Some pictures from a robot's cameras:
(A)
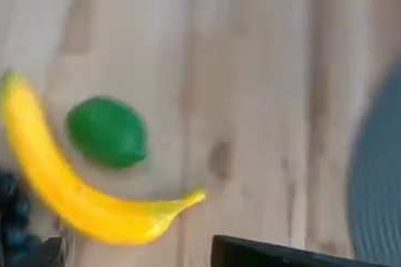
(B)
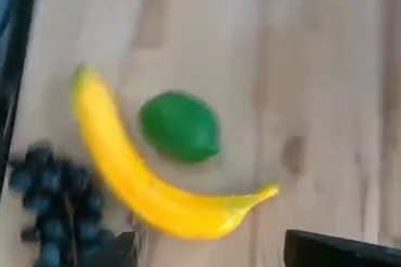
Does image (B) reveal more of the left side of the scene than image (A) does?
Yes.

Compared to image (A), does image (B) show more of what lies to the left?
Yes.

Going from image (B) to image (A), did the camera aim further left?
No.

